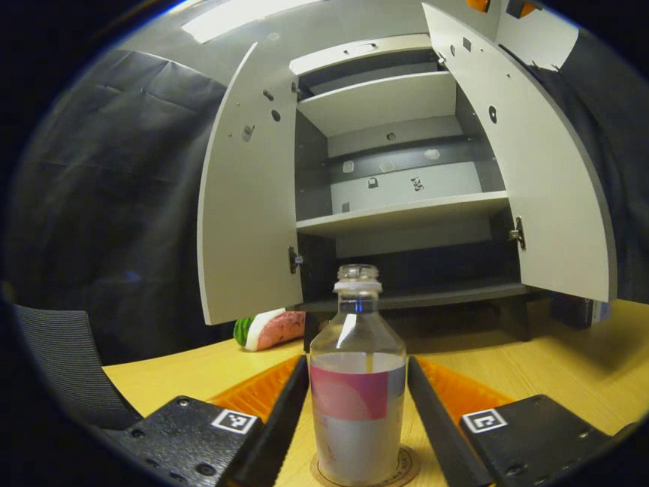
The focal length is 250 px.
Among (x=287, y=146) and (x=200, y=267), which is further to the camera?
(x=287, y=146)

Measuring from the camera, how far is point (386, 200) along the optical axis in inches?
27.12

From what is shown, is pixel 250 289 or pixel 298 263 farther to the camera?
pixel 298 263

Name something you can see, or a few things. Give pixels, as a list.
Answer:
- round cork coaster (405, 469)

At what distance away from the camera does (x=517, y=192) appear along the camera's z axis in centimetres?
28.9

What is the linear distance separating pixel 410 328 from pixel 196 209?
825 mm

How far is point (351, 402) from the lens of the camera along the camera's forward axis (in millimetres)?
99

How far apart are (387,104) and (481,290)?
647mm

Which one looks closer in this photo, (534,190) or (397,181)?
(534,190)

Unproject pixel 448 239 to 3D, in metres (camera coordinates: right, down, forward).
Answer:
(0.334, -0.016, 0.587)

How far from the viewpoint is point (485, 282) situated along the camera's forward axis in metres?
0.43

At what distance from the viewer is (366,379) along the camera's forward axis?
103 millimetres

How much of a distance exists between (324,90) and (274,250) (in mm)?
694

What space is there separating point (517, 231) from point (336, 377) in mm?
393

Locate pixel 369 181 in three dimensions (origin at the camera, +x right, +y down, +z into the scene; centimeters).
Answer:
(13.5, -22.1, 71.8)

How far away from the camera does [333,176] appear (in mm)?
774

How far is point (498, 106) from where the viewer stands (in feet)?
0.84

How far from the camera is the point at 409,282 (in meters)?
0.62
